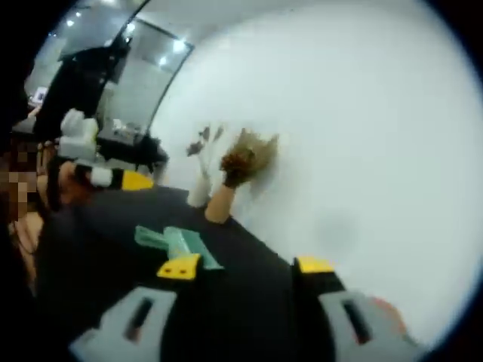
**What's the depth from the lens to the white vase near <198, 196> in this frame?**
The depth is 600 mm.

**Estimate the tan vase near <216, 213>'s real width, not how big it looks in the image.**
About 75 mm.

